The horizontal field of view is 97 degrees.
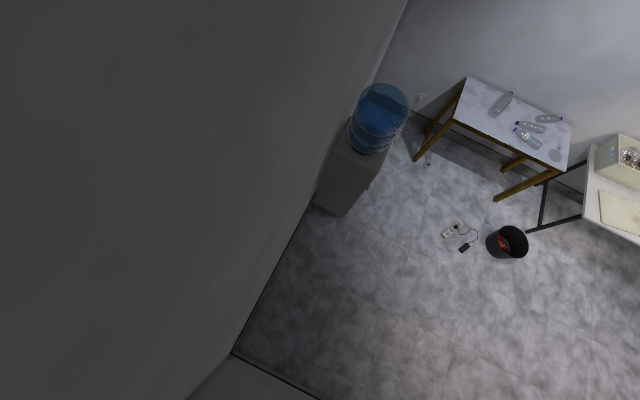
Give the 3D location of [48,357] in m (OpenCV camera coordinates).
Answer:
(-0.212, 0.123, 0.222)

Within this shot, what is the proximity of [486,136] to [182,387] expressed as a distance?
2.51m

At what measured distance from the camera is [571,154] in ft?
8.69

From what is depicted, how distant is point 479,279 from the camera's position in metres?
2.63

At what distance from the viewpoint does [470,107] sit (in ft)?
7.59

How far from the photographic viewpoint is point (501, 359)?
241.0 centimetres

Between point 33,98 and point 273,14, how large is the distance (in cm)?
24.2

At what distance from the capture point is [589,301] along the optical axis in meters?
2.71

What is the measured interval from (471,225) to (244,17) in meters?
3.02

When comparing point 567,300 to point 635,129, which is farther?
point 567,300

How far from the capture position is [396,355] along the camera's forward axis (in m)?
2.30

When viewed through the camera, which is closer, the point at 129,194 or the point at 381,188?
the point at 129,194

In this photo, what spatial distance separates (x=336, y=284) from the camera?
7.960ft

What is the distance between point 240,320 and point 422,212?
1.94m

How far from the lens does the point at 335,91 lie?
93.9cm

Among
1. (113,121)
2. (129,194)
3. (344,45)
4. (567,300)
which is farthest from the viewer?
(567,300)

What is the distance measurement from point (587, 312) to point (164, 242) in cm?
370.9

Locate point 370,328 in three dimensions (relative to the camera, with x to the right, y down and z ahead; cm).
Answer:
(41.6, 105.8, 234.4)

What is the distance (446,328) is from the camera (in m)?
2.43

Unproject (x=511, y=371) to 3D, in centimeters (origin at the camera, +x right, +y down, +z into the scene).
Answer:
(160.6, 143.9, 238.9)

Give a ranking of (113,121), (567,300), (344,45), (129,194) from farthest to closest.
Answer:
(567,300) > (344,45) > (129,194) > (113,121)

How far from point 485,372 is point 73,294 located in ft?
9.76

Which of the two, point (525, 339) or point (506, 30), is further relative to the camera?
point (525, 339)
